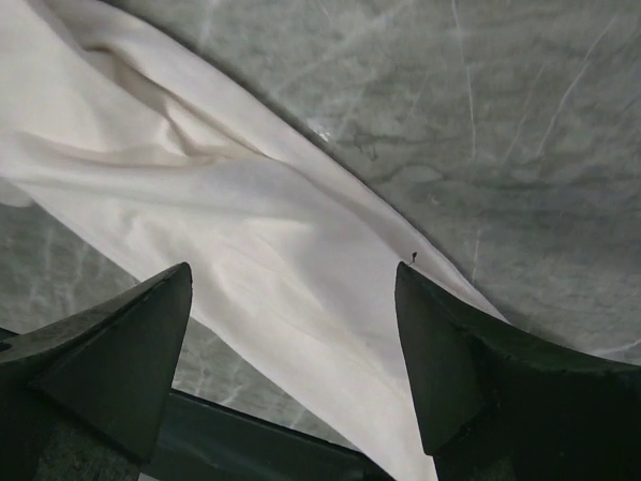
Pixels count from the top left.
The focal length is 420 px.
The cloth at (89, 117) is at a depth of 192 mm.
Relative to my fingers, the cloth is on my left.
